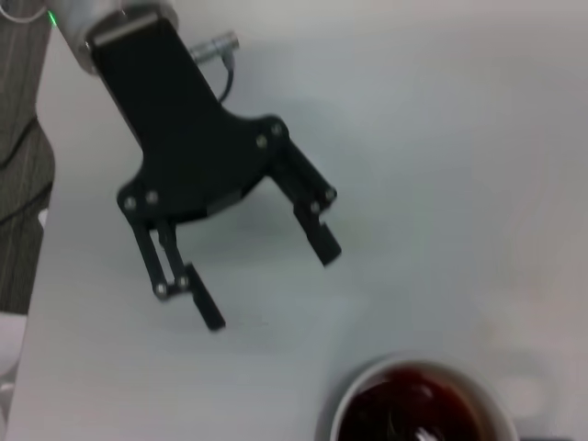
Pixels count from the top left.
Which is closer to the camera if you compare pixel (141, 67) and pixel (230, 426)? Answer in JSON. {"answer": "pixel (141, 67)"}
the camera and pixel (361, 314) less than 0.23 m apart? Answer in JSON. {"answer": false}
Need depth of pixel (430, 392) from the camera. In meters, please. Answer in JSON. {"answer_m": 0.315}
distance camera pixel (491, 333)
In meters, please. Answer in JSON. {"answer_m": 0.333}
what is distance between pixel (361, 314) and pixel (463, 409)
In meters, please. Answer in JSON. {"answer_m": 0.077}
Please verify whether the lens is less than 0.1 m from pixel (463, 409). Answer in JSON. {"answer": false}
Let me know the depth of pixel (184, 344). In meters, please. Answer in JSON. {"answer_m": 0.336}
